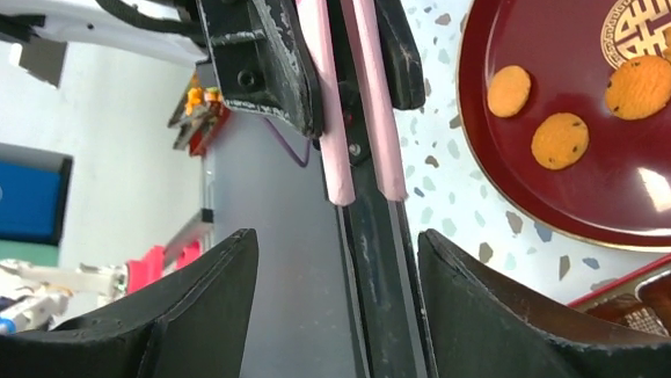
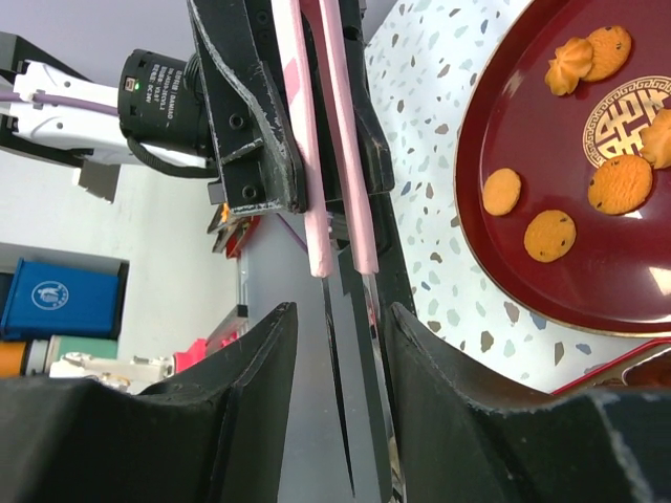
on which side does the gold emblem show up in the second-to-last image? Right
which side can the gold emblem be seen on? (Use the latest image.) Right
